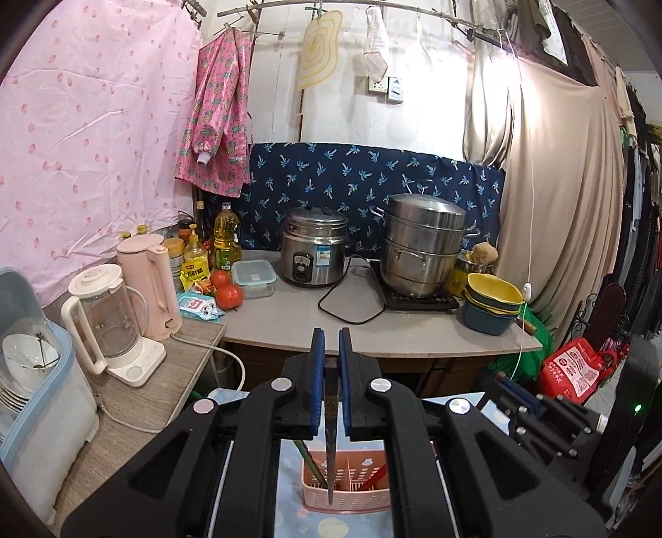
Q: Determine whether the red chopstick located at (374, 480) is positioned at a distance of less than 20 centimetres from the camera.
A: no
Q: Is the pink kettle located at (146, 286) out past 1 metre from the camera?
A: no
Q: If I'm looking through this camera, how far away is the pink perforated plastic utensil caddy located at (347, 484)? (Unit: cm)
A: Close to 29.0 centimetres.
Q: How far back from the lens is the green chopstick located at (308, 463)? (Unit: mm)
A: I'd estimate 255 millimetres.
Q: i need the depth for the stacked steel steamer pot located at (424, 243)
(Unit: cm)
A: I'd estimate 74.6 centimetres.
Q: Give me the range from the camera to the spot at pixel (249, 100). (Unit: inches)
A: Around 38.7 inches.
